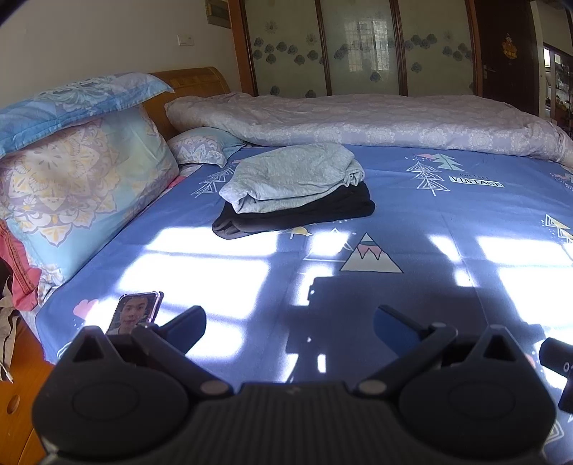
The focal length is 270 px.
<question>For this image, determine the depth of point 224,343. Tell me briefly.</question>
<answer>Point 224,343 is at a depth of 29.0 centimetres.</answer>
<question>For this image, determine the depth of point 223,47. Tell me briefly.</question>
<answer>Point 223,47 is at a depth of 165.4 centimetres.</answer>
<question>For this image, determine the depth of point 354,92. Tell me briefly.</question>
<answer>Point 354,92 is at a depth of 193.6 centimetres.</answer>
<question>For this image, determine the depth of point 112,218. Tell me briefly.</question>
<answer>Point 112,218 is at a depth of 52.4 centimetres.</answer>
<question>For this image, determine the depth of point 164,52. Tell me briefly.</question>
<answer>Point 164,52 is at a depth of 109.9 centimetres.</answer>
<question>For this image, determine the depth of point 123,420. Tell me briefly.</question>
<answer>Point 123,420 is at a depth of 4.1 centimetres.</answer>
